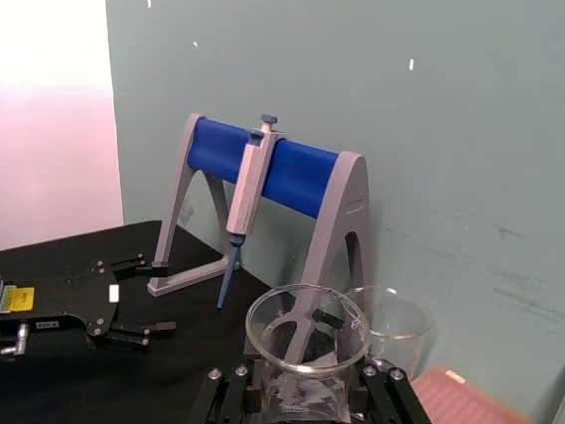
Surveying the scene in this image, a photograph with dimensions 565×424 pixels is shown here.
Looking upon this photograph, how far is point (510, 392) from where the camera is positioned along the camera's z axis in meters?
0.388

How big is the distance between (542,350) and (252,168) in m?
0.336

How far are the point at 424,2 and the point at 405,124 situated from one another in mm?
119

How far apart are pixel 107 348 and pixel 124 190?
789mm

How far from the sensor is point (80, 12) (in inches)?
35.25

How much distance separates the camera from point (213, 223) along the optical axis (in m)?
0.763

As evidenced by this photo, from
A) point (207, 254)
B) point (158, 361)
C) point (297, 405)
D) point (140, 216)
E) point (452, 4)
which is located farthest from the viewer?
point (140, 216)

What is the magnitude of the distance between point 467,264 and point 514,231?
59 millimetres

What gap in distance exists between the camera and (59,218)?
1012mm

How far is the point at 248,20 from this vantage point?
578 millimetres

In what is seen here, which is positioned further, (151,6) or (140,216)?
(140,216)

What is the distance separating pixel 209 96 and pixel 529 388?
61.4 centimetres

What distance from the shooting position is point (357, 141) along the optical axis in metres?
0.474

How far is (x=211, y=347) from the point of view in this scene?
50.3 centimetres

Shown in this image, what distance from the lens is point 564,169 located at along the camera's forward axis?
1.060 ft

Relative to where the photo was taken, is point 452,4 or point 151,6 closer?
point 452,4

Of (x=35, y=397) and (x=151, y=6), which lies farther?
(x=151, y=6)

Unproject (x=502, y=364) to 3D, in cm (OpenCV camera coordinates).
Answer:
(22.3, 15.5, 39.0)

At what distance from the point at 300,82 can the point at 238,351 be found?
36.2cm

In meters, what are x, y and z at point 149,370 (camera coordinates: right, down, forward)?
(-0.156, 0.187, 0.455)

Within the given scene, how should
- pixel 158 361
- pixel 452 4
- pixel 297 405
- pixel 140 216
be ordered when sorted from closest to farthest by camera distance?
pixel 297 405 → pixel 452 4 → pixel 158 361 → pixel 140 216

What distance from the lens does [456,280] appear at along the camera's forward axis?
0.412m

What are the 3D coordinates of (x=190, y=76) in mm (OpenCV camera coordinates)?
(-171, -250, 724)
